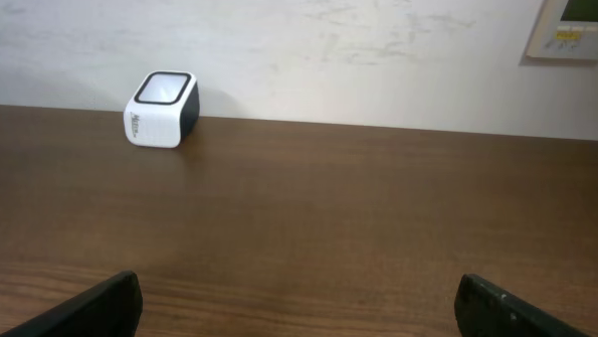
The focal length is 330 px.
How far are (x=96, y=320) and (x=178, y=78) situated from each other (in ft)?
1.72

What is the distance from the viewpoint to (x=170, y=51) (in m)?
0.57

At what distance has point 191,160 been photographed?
480 millimetres

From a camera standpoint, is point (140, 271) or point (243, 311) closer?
point (243, 311)

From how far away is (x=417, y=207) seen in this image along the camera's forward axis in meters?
0.40

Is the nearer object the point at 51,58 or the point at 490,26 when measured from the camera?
the point at 490,26

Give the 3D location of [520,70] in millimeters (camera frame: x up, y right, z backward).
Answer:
(165, 374, -550)

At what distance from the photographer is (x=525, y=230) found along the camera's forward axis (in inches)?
14.75

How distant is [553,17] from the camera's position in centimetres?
50.4

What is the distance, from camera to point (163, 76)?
544mm

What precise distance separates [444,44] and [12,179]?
664mm

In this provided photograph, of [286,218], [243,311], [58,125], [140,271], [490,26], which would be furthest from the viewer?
[58,125]

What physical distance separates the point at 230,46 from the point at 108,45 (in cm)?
22.4

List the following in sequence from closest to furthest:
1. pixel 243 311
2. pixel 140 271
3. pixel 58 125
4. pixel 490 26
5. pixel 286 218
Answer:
1. pixel 243 311
2. pixel 140 271
3. pixel 286 218
4. pixel 490 26
5. pixel 58 125

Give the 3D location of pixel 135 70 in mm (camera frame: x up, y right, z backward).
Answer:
(179, -302, -596)

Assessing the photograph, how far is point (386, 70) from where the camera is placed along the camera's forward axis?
1.857 ft

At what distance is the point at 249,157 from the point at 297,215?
15.5 centimetres

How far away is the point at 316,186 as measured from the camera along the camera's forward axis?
435 mm

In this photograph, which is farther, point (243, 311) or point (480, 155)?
point (480, 155)

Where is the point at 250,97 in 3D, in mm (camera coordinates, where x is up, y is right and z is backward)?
(132, -90, -606)

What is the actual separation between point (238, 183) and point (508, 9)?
0.49 m

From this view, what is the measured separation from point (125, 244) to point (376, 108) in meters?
0.46

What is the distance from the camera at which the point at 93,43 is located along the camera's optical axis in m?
0.58
